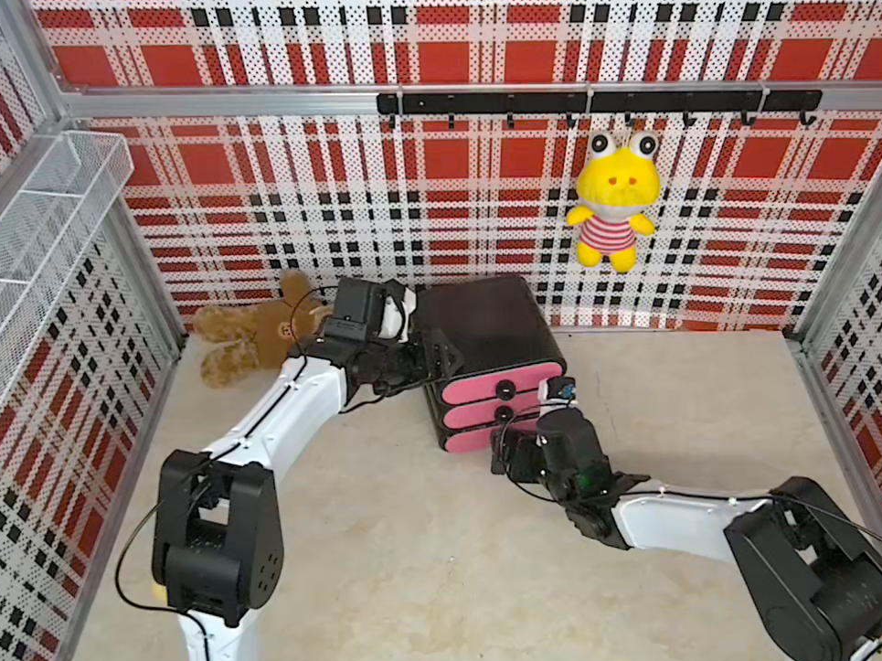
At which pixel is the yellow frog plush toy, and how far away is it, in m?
(616, 180), 0.937 m
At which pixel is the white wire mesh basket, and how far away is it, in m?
(25, 255), 0.803 m
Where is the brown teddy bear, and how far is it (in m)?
(244, 340), 1.148 m
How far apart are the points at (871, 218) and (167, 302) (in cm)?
119.8
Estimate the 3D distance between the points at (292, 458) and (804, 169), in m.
0.892
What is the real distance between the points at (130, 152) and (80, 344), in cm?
29.3
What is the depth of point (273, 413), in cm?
61.9
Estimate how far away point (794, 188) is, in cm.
105.5
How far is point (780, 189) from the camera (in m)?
1.057
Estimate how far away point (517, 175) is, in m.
1.055
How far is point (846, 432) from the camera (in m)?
1.158
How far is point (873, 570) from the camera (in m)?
0.526
